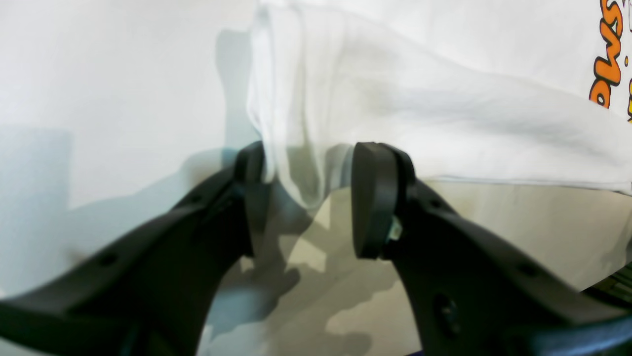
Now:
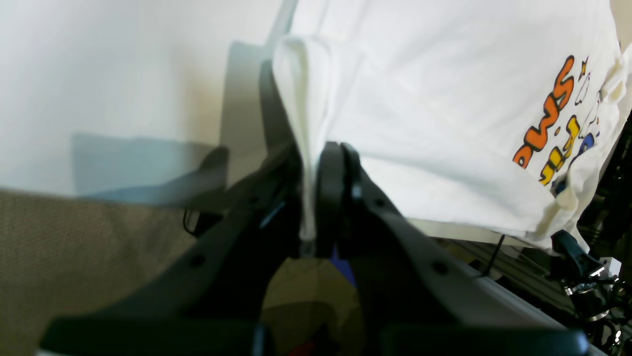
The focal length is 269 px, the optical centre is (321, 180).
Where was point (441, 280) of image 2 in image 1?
on the gripper
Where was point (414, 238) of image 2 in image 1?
on the gripper
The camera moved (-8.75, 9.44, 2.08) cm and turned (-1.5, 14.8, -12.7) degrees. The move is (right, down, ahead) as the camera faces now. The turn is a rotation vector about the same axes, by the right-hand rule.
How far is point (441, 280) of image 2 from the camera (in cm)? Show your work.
Match in image 1: it moves with the camera, so can't triangulate
Depth by eye ≈ 6.0 cm
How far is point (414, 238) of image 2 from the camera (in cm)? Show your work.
Match in image 1: it moves with the camera, so can't triangulate
Depth by eye ≈ 7.2 cm
